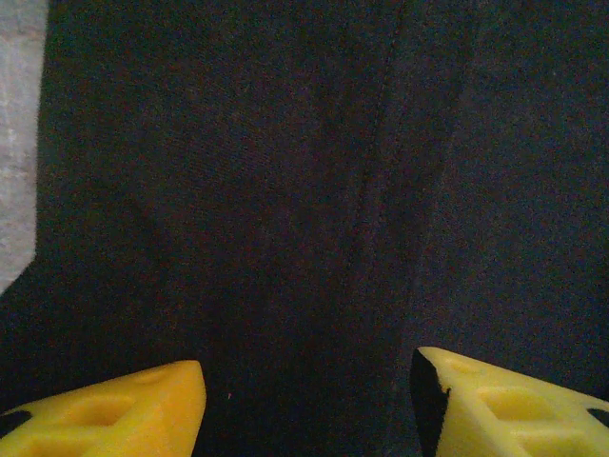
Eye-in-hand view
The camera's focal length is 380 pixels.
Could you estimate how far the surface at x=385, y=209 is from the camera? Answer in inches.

4.5 in.

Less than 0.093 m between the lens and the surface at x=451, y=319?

No.

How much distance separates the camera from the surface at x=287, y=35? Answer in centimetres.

9.5 cm.

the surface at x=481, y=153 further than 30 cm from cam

No.

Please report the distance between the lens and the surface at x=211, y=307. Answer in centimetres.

9.4 cm.

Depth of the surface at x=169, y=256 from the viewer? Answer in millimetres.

89 mm.

